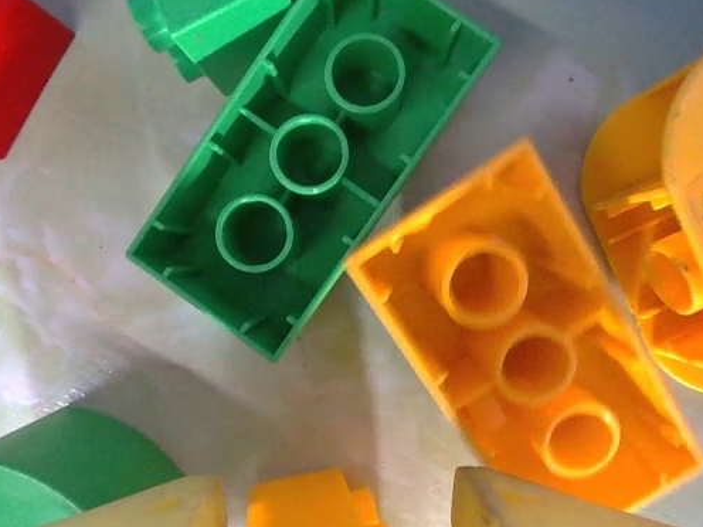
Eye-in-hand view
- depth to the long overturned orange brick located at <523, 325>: 91 mm
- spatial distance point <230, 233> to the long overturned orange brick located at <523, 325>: 51 mm
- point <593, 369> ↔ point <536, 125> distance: 49 mm
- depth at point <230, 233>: 95 mm
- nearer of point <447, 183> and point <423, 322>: Point <423, 322>
